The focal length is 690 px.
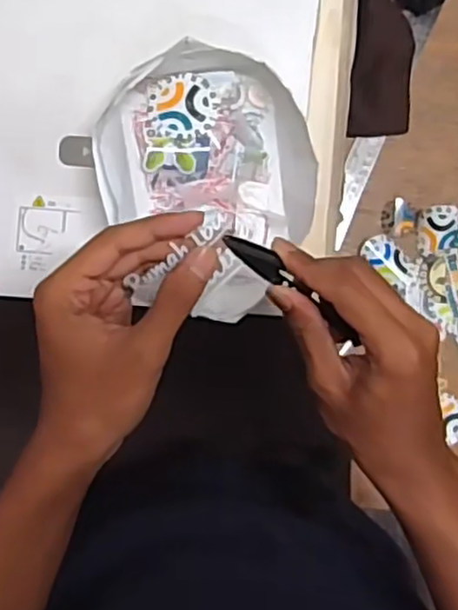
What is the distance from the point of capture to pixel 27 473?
0.37 m

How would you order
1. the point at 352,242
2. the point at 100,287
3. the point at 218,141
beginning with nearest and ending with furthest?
the point at 100,287
the point at 218,141
the point at 352,242

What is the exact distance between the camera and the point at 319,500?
57.5 cm

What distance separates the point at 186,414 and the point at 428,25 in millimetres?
483

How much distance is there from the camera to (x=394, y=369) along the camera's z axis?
369mm

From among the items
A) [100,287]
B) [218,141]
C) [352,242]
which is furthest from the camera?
[352,242]

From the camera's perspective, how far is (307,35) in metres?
0.54

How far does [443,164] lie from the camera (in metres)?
0.72

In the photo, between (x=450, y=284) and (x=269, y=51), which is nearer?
(x=269, y=51)

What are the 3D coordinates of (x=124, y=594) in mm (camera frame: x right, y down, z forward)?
(-60, 165, 411)

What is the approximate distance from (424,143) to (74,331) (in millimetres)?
491

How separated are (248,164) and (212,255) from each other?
18.9 centimetres

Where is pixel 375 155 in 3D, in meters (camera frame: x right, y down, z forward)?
(0.152, -0.157, 0.718)

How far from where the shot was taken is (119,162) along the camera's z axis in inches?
20.11

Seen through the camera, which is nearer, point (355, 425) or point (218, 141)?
point (355, 425)

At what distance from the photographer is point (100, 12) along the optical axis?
0.54 metres

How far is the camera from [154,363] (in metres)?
0.36

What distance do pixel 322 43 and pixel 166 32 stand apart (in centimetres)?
12.7

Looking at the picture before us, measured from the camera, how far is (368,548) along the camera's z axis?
508 mm

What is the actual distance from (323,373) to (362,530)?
202 millimetres

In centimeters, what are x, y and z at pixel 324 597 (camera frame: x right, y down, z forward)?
(5.3, 16.2, 40.6)

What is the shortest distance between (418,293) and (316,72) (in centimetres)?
27.8
